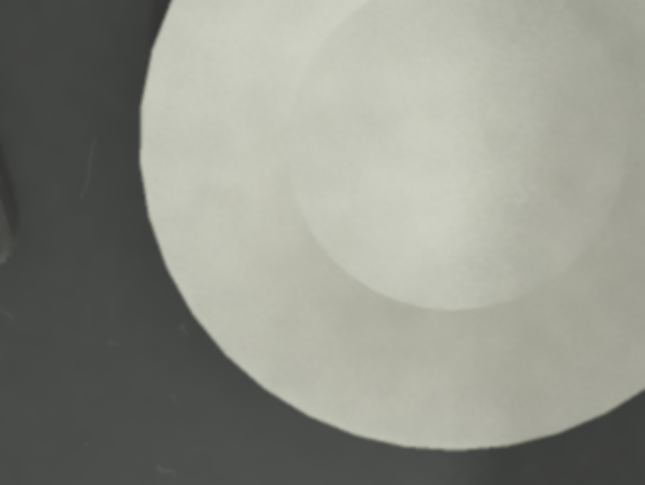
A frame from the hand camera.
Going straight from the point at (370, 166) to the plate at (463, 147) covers 0.023 metres.
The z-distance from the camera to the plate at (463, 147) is 0.237 metres.
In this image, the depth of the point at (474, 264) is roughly 0.245 metres.
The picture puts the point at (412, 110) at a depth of 0.235 metres.
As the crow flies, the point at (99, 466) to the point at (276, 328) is 0.071 metres.
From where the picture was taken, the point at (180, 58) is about 0.221 metres away.
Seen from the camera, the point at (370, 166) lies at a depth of 0.239 metres.
